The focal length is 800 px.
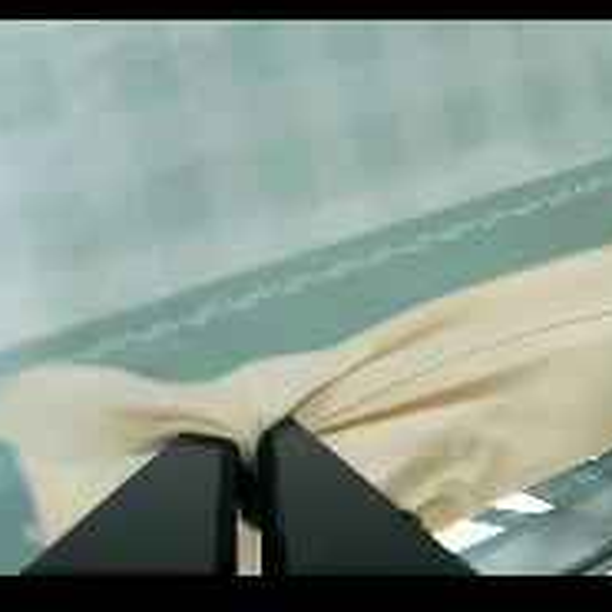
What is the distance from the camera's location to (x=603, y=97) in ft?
2.159

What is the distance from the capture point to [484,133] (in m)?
0.608

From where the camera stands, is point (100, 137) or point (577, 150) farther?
point (577, 150)

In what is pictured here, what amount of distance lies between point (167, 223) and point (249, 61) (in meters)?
0.124

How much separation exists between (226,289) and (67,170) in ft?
0.410

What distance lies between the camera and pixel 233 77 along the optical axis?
52.3 centimetres

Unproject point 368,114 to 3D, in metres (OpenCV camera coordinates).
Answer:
(0.044, -0.136, 0.566)

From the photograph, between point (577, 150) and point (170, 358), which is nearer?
point (170, 358)

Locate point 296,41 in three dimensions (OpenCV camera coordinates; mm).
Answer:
(-7, -181, 543)

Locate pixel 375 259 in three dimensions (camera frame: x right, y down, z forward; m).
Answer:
(0.049, -0.033, 0.568)

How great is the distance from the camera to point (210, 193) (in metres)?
0.515

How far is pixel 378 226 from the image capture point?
56.9 centimetres

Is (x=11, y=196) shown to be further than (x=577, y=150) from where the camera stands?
No

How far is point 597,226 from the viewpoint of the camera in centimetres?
65.7

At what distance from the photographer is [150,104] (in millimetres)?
498

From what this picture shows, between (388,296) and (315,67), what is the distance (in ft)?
0.548

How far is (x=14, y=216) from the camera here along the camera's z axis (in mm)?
461

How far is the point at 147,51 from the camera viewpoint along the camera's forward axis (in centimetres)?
49.9

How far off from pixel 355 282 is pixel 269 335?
7.5cm

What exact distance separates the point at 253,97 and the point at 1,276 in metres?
0.201

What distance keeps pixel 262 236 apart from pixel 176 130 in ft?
0.291
